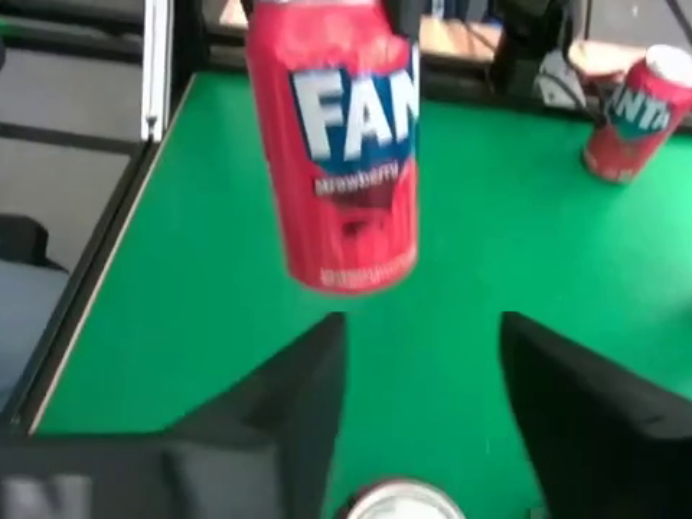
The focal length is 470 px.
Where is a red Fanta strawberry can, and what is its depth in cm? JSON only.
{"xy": [332, 65], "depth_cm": 15.0}
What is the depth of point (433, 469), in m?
0.313
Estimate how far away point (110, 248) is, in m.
0.376
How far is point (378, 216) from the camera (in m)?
0.183
